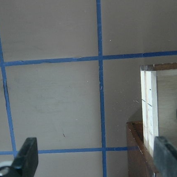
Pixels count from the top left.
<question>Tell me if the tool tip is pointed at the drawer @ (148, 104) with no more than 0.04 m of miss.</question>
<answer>No.</answer>
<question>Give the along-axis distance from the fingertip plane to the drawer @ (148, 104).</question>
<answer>16.3 cm.</answer>
